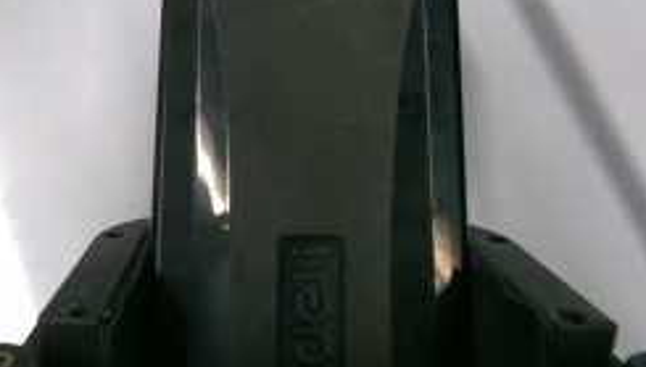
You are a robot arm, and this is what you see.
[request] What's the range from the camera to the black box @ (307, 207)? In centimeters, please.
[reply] 7.9 cm
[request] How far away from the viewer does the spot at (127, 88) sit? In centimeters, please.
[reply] 12.0 cm
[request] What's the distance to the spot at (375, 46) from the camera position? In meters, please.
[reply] 0.085 m
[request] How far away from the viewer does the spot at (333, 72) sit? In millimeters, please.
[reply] 83 mm
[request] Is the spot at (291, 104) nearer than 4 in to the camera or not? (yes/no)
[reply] Yes
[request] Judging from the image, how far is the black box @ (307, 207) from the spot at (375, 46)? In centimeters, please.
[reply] 2.5 cm
